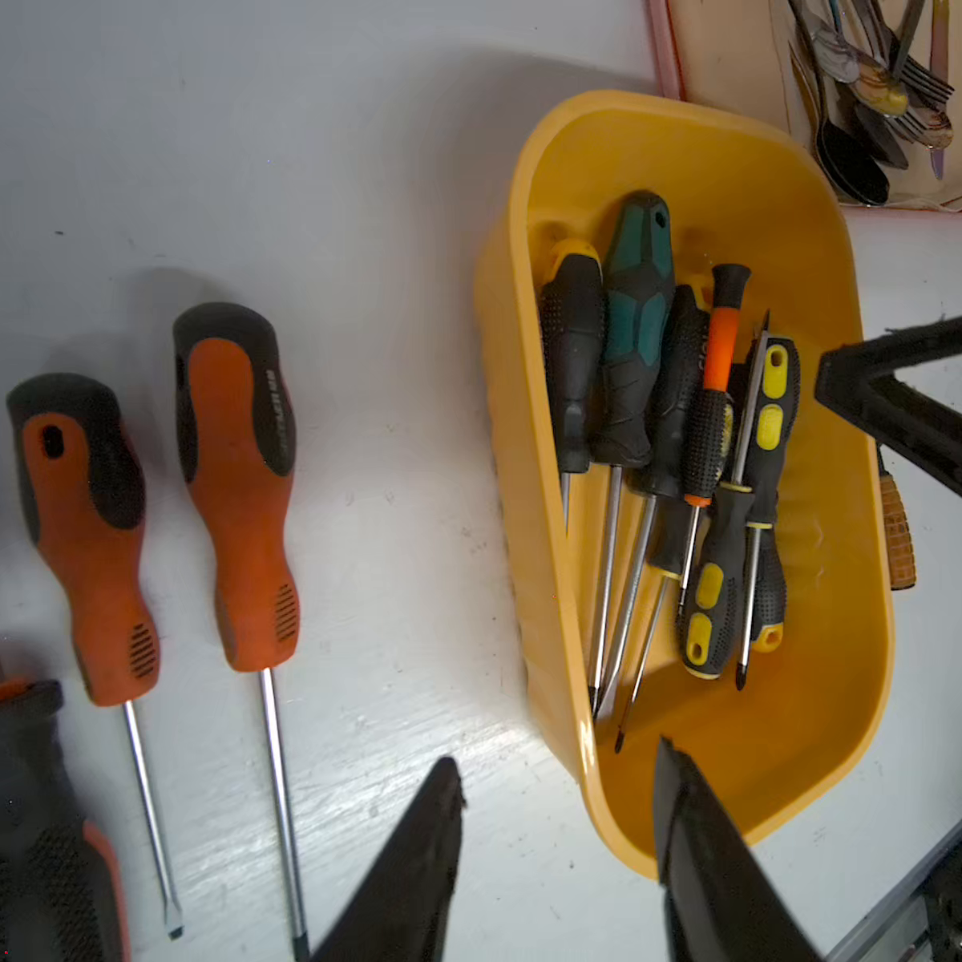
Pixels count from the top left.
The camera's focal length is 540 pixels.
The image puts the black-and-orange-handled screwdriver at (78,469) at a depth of 13.5 centimetres.
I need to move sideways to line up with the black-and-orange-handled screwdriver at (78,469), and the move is 12.1 centimetres left.
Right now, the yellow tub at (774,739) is 17.8 centimetres from the gripper tips.
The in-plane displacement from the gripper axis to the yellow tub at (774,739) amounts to 9.4 centimetres right and 11.5 centimetres down.
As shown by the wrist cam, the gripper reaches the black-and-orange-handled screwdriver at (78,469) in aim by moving up.
